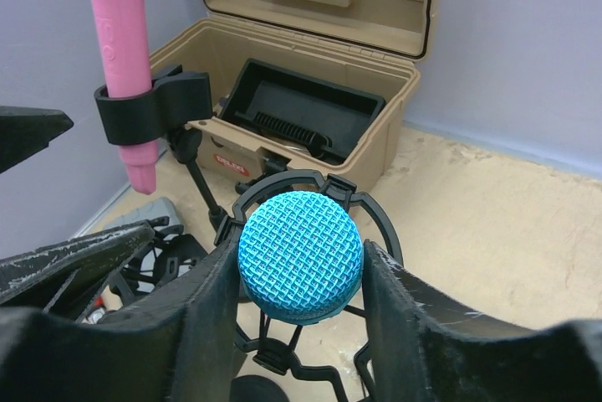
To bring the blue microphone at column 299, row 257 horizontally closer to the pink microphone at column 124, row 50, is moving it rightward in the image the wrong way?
yes
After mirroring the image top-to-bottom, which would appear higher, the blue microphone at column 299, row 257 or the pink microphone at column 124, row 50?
the blue microphone
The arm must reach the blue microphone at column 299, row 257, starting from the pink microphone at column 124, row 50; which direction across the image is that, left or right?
right
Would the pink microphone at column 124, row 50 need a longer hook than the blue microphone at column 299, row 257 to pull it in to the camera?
yes
